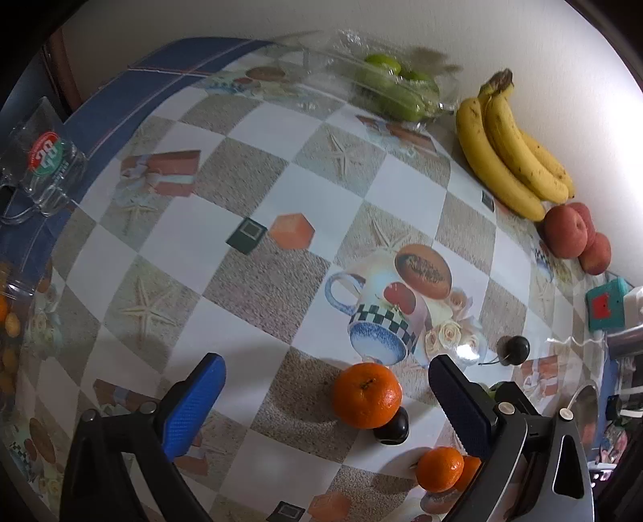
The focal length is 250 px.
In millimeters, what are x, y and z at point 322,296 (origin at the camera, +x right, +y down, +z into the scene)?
(-2, 9, 162)

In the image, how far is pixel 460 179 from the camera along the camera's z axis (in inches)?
8.54

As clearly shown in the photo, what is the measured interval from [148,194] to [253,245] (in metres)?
0.109

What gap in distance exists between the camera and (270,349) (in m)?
0.148

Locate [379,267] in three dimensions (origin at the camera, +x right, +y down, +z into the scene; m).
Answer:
(0.038, -0.011, 0.175)

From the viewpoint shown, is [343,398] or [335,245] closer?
[343,398]

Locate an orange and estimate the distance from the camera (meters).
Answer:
(367,394), 0.119 meters

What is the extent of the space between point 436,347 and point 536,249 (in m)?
0.206

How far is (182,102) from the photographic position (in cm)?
18.0

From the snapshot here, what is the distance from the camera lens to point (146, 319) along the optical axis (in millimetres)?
135

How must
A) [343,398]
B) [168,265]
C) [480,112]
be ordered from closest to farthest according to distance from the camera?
[343,398]
[168,265]
[480,112]

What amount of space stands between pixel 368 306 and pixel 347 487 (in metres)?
0.133

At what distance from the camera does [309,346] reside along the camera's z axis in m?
0.153

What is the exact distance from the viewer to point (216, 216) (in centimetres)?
16.2

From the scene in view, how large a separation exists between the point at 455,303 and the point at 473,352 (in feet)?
0.148

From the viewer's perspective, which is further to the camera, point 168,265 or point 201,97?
point 201,97

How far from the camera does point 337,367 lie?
0.152 m

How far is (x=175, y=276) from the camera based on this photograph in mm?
147
